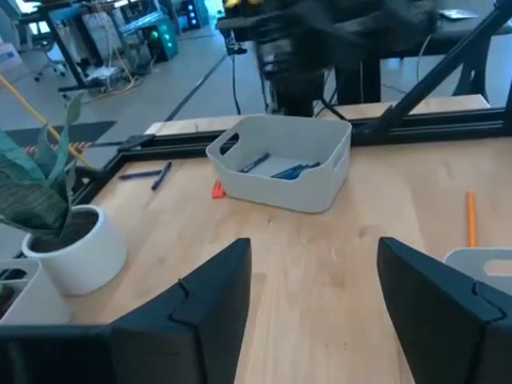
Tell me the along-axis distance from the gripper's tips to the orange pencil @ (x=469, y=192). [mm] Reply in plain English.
Ignoring sideways offset, the orange pencil @ (x=469, y=192) is ahead of the fingertips along the gripper's axis by 343 millimeters.

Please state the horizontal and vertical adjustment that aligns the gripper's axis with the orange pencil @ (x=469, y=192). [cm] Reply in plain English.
The alignment correction needed for the orange pencil @ (x=469, y=192) in the end effector's frame is 24.0 centimeters right and 10.0 centimeters down.

